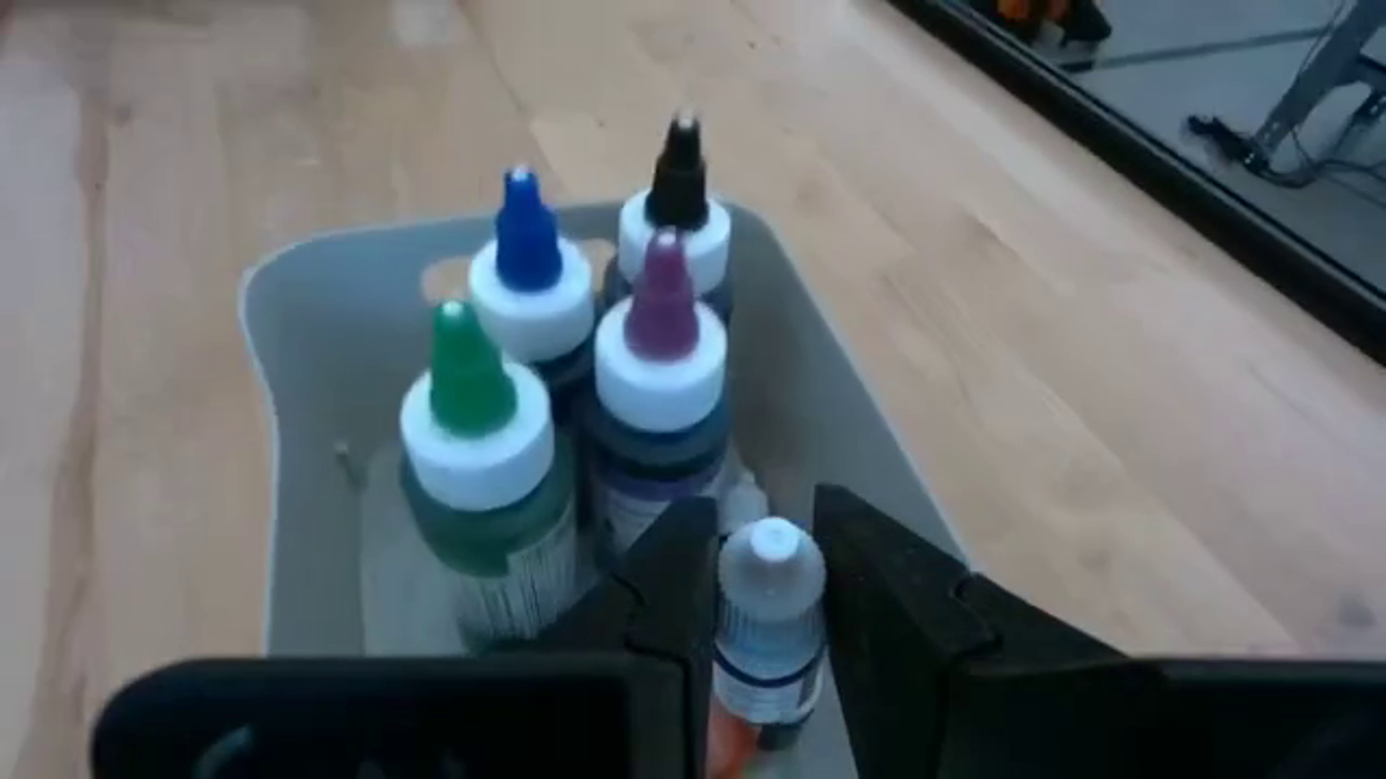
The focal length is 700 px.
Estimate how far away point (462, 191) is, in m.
0.325
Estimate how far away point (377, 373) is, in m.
0.209
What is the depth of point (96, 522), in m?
0.208
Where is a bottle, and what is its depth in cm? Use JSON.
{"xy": [484, 468], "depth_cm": 12.4}
